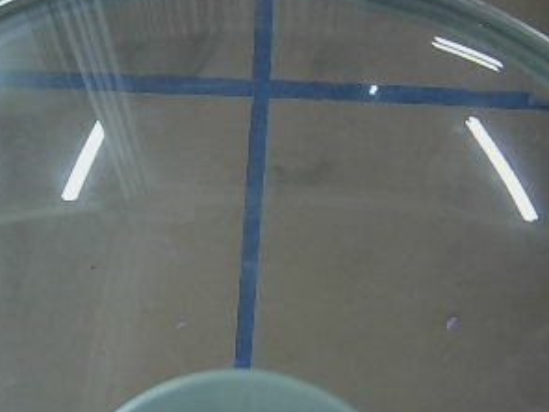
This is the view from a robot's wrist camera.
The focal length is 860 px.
Which is farther away in this picture, the point at [243, 390] or the point at [477, 177]?
A) the point at [243, 390] B) the point at [477, 177]
B
Which of the point at [288, 392] or the point at [501, 49] is the shorter distance from the camera?
A) the point at [501, 49] B) the point at [288, 392]
B
Please tell me the depth of the point at [243, 275] as seen from the camera.
A) 23.6 centimetres B) 11.2 centimetres C) 49.9 centimetres
C
Say how far the point at [477, 177] is from the point at [232, 45].
A) 6.5 centimetres B) 9.9 centimetres C) 15.0 centimetres
C
Is the point at [364, 392] less than 30 centimetres out from the lens?
A) Yes B) No
B
How far is it from the point at [364, 392] over to the point at [288, 392]?
A) 21.5 centimetres B) 37.5 centimetres C) 7.1 centimetres D) 12.4 centimetres
B
